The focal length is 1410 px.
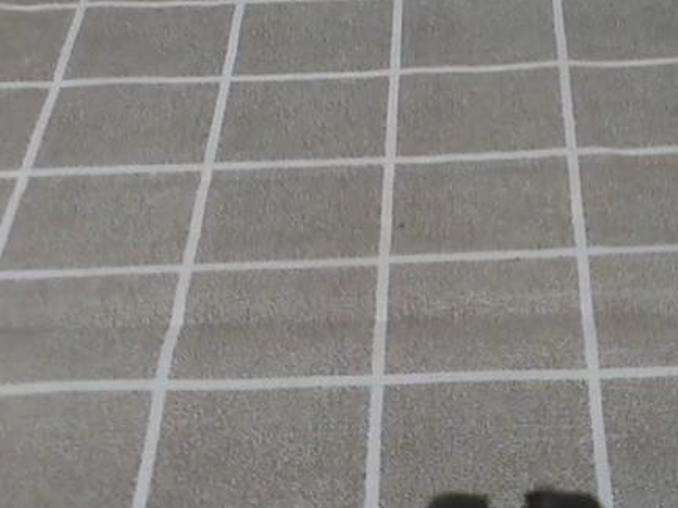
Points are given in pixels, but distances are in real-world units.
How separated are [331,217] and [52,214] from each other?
7.2cm

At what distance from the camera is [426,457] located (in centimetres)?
29.9

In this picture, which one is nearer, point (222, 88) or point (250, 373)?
point (250, 373)

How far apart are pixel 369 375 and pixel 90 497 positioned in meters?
0.065

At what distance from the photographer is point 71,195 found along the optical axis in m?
0.378

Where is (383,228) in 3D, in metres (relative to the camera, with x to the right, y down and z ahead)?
(0.011, -0.007, 0.356)

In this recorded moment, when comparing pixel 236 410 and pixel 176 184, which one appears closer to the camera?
pixel 236 410

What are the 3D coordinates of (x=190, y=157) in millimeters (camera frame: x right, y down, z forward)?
(-39, -26, 386)

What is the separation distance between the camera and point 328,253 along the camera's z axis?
351mm

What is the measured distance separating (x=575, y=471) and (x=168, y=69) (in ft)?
0.617

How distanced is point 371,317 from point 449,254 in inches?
1.11

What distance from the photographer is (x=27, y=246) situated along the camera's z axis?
0.365 meters

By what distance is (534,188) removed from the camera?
362 mm

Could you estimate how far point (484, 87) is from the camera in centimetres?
39.9

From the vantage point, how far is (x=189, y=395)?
0.320 metres

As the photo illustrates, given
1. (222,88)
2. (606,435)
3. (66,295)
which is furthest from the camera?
(222,88)

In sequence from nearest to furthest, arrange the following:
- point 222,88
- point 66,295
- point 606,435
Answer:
point 606,435 < point 66,295 < point 222,88

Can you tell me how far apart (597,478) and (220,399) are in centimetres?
8.6

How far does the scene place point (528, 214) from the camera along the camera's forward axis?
13.98 inches

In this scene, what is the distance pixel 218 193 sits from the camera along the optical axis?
374mm

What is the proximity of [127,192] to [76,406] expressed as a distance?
7.5cm

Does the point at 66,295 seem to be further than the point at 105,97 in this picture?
No

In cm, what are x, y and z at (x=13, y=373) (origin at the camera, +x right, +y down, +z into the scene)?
(-7.3, 2.7, 33.2)
